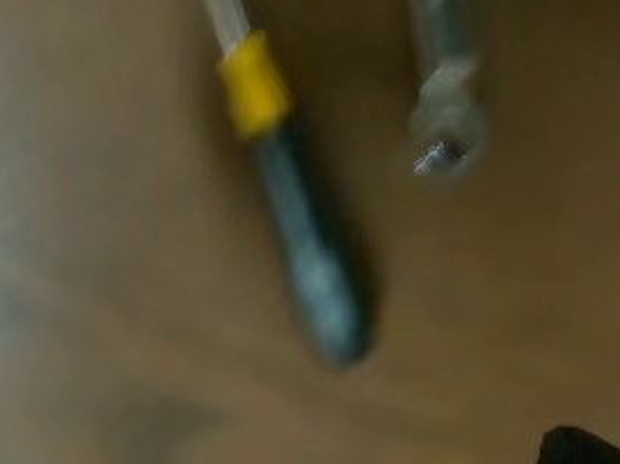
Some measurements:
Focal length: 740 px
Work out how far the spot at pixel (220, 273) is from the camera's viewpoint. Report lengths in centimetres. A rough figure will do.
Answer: 23
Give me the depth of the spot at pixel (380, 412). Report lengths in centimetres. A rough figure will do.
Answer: 25
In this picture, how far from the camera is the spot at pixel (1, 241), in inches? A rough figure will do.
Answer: 8
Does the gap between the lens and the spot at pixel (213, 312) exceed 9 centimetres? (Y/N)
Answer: Y
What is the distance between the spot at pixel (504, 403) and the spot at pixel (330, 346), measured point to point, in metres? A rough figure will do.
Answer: 0.07
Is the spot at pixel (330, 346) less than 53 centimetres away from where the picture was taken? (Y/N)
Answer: Y
